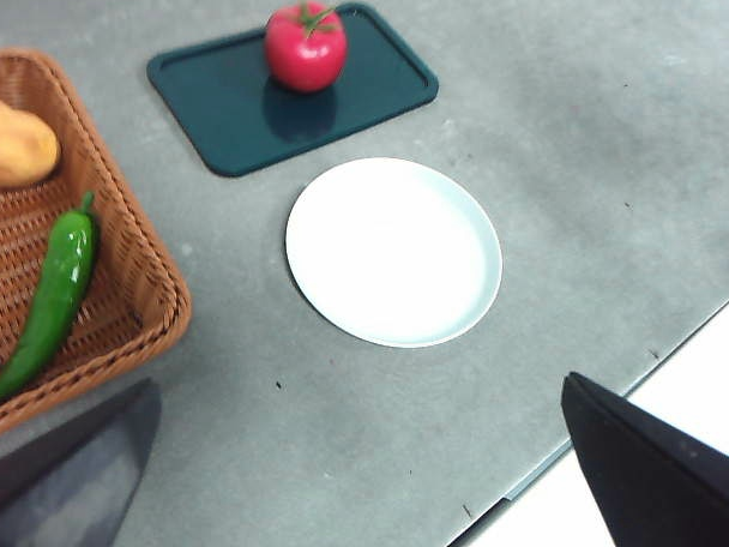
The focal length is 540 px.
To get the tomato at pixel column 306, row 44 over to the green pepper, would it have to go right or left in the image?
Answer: left
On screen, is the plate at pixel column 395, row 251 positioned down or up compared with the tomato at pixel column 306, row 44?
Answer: down
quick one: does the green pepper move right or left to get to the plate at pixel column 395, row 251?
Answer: right
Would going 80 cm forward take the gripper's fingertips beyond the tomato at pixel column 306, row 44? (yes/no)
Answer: Yes
